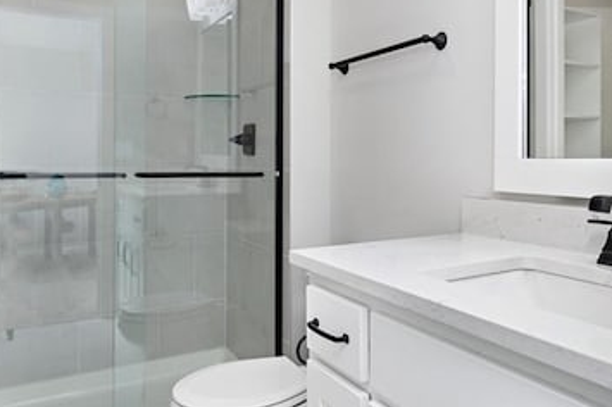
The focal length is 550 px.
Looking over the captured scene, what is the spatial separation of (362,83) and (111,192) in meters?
1.06

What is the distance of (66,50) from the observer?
2.24 m

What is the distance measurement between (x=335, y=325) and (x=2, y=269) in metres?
1.70

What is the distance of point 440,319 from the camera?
2.65ft

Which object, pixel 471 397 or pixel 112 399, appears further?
pixel 112 399

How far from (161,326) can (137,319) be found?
3.9 inches

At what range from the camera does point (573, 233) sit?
1.19 meters

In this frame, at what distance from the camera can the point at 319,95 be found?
2.29 m

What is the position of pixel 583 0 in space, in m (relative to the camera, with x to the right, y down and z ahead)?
(0.65, -0.48, 1.20)

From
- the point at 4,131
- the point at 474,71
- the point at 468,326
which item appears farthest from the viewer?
the point at 4,131

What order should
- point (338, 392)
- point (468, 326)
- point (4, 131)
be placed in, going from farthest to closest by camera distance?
point (4, 131) > point (338, 392) > point (468, 326)

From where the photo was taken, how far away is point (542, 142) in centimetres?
130

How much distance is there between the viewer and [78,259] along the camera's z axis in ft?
7.75

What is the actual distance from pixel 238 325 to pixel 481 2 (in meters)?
1.68

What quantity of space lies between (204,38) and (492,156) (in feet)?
4.47

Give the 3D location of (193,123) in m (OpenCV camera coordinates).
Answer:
(-0.44, -0.33, 2.29)

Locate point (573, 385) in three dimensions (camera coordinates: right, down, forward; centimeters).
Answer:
(31, 21, 64)

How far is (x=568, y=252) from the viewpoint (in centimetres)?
117

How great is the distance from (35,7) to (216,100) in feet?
2.49

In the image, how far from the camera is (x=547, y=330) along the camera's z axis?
0.67m

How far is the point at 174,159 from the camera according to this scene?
2.28 m

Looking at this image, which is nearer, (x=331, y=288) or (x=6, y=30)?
(x=331, y=288)

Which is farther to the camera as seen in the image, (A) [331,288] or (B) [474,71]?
(B) [474,71]
